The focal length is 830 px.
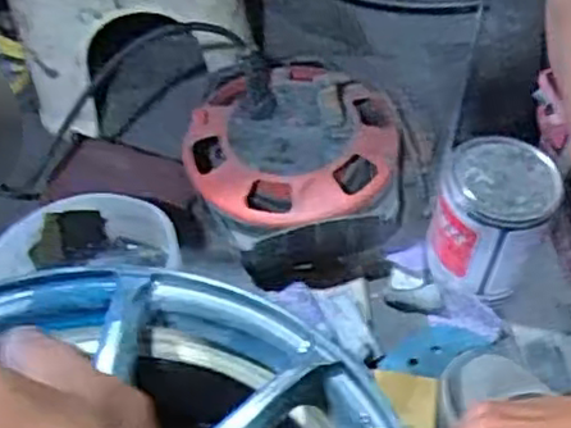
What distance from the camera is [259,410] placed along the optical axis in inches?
19.54

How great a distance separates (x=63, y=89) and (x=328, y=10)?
13.07 inches

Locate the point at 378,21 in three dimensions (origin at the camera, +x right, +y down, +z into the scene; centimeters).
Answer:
(11.4, -22.8, 101.5)

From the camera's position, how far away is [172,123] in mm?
921

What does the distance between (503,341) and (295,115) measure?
29.1 cm

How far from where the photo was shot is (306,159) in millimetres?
765

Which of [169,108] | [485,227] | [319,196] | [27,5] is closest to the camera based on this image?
[485,227]

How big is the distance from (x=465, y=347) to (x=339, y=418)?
0.255 m

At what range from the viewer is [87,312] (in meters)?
0.579

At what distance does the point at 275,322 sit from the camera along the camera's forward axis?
0.540m

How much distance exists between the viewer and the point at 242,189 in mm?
761

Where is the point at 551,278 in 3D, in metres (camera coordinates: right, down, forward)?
(0.254, 0.061, 0.765)

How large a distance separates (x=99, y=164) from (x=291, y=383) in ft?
1.221

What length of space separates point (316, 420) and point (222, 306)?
0.099m

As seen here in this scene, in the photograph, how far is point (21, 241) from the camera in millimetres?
741

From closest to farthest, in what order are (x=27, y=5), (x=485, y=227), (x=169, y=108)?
(x=485, y=227) → (x=27, y=5) → (x=169, y=108)

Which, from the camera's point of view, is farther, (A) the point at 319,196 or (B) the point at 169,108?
(B) the point at 169,108

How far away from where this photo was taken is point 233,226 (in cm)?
77.2

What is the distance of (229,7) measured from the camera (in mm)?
846

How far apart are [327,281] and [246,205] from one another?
110 millimetres

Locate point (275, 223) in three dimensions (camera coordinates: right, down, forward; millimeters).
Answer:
(-7, 10, 743)

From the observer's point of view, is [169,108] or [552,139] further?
[169,108]
